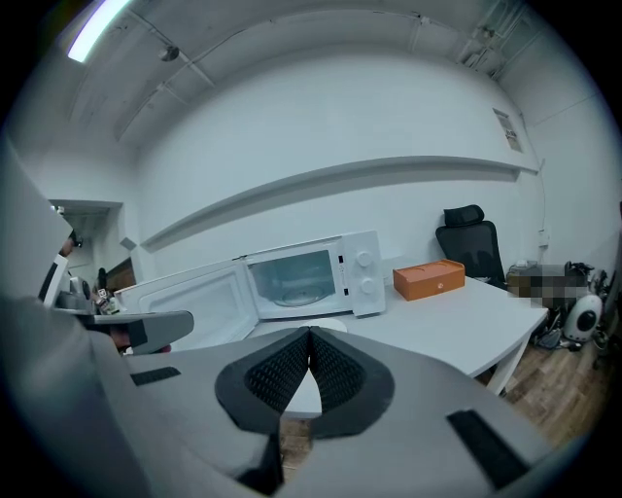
Prompt: Is the spot at pixel (304, 312) nearer the camera than the spot at pixel (358, 222), or is it the reverse?
Response: The nearer one is the spot at pixel (304, 312).

Prompt: Estimate depth: the spot at pixel (414, 234). I need it in millimetres.
Response: Looks like 1033 mm.

Prompt: Measure the straight-line distance from the spot at pixel (326, 347) to the spot at pixel (358, 222). I need it in millimetres.
Response: Estimated: 1097 mm.

